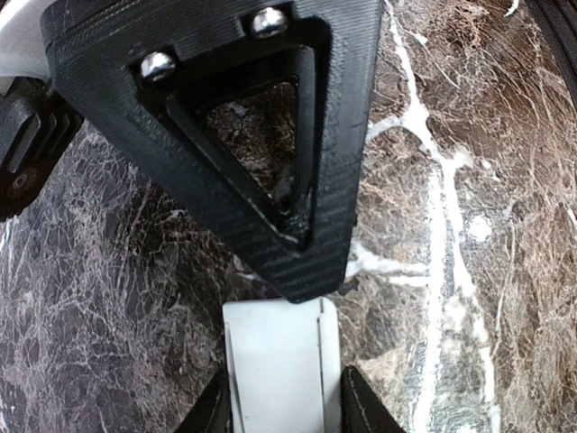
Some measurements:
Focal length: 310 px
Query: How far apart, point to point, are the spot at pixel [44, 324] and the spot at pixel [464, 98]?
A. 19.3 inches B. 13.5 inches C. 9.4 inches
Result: C. 9.4 inches
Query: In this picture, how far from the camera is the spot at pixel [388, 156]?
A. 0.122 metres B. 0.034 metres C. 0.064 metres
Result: A. 0.122 metres
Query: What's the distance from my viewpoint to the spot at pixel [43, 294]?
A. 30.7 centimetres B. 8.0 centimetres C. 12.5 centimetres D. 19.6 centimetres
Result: C. 12.5 centimetres
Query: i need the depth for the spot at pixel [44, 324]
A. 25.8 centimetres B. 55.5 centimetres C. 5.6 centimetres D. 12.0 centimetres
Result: D. 12.0 centimetres
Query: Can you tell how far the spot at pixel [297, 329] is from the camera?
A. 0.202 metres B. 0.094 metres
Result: B. 0.094 metres
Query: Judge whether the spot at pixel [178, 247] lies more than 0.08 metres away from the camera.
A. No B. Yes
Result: B. Yes
